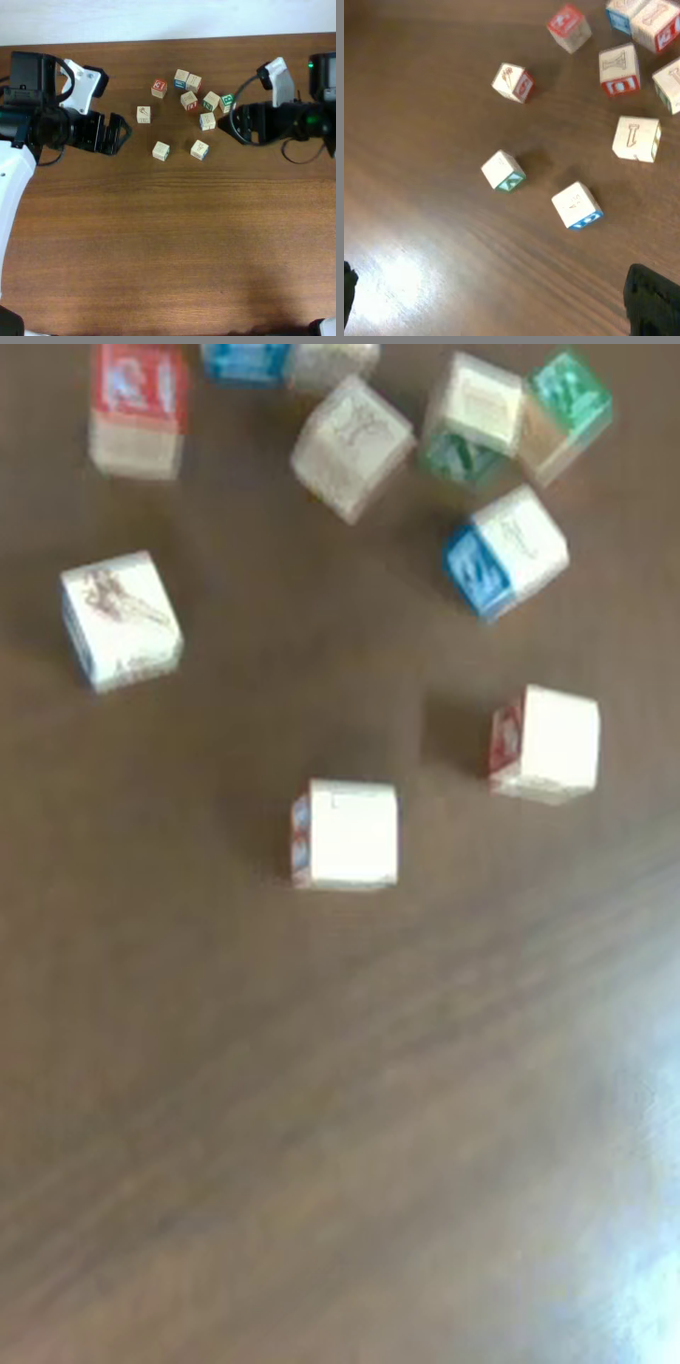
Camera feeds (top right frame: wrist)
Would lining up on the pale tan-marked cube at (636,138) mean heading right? Yep.
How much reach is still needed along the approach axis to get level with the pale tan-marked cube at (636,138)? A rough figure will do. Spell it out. Seventeen centimetres.
